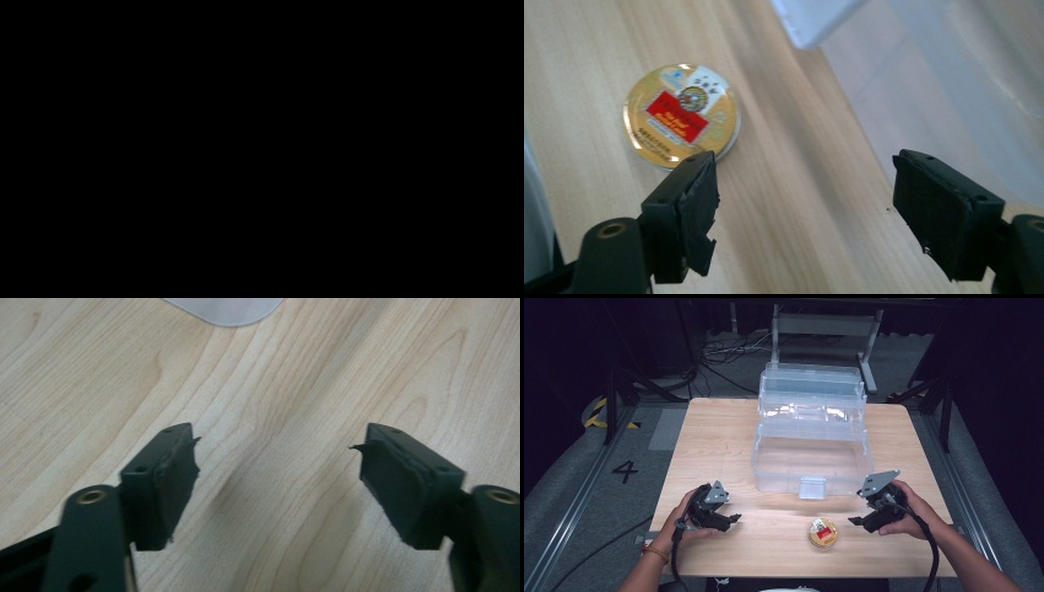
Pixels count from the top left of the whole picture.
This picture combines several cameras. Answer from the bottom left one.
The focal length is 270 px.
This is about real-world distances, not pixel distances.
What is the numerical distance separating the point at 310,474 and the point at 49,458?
0.129 metres

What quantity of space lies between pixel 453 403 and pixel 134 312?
7.35 inches

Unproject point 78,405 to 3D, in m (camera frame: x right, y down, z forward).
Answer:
(-0.099, -0.022, 0.143)

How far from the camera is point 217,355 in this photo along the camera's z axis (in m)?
0.147

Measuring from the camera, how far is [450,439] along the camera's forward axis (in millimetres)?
119

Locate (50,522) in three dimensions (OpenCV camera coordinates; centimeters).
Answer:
(-9.6, 3.5, 12.1)

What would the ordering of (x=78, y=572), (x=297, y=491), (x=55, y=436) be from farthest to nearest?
1. (x=55, y=436)
2. (x=297, y=491)
3. (x=78, y=572)

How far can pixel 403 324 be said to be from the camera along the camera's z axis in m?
0.144

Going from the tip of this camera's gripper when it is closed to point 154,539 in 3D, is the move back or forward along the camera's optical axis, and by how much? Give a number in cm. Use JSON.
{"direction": "back", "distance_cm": 3.8}

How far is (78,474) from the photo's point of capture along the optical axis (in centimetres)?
12.8

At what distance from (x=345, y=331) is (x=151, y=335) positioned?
112 millimetres

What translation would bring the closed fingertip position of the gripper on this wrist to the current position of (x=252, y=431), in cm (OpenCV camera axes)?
(-1.4, -0.9, 1.7)

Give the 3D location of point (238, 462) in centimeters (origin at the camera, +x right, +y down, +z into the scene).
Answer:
(-1.0, 0.8, 12.4)

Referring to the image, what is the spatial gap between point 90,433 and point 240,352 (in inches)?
3.51

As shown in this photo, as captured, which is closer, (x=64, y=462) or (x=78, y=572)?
(x=78, y=572)

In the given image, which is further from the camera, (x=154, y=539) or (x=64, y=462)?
(x=64, y=462)

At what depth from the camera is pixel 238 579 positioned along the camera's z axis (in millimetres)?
106

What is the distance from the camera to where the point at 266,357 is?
144 mm

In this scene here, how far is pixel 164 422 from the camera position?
0.442 feet

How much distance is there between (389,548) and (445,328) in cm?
12.0

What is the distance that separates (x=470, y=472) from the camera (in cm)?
11.3

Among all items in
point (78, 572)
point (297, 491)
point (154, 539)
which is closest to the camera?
point (78, 572)

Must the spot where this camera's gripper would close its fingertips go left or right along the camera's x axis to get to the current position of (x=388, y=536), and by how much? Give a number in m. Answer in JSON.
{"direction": "right", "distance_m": 0.042}

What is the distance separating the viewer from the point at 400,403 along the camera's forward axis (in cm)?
12.8

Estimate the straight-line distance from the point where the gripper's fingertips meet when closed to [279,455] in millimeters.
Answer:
12

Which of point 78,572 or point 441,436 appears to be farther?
point 441,436

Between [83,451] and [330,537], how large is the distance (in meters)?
0.124
